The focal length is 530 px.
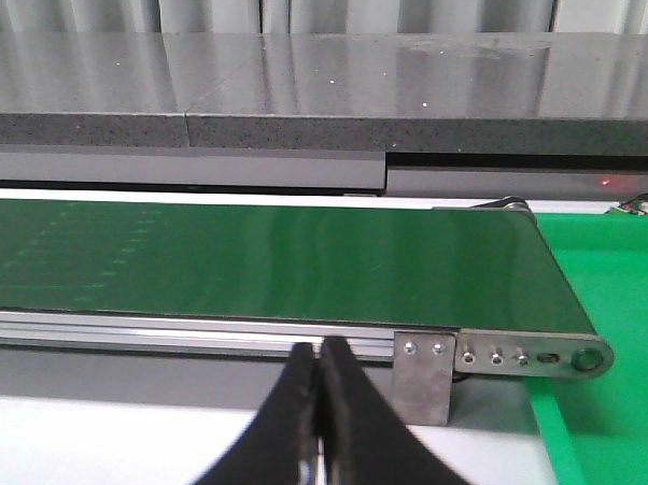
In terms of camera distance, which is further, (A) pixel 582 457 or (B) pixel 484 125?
(B) pixel 484 125

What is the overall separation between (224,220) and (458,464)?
9.21 inches

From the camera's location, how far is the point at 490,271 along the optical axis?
338mm

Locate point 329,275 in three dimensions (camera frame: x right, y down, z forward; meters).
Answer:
(0.004, 0.021, 0.338)

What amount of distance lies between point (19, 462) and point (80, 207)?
0.204m

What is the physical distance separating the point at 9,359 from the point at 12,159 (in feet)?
1.140

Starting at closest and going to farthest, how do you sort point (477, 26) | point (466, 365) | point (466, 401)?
1. point (466, 365)
2. point (466, 401)
3. point (477, 26)

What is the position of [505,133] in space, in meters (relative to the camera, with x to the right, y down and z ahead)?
(0.186, -0.112, 0.543)

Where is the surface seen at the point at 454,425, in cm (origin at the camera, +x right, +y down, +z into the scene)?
(7.8, 10.9, 31.8)

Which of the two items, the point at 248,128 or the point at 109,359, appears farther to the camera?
the point at 248,128

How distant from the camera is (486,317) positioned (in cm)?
29.5

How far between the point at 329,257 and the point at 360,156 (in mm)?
251

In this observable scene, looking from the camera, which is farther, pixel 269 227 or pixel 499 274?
pixel 269 227

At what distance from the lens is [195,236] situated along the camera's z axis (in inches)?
15.28

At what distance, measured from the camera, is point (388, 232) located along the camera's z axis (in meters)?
0.384

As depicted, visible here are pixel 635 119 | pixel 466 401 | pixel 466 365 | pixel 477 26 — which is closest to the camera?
pixel 466 365

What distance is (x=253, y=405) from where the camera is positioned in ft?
1.104

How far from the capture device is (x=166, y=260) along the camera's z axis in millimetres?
360

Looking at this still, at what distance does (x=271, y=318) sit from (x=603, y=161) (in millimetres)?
435

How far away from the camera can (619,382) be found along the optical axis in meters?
0.340

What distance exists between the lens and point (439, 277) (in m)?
0.333

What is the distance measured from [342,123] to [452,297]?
29.5 centimetres

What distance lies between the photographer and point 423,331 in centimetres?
28.8
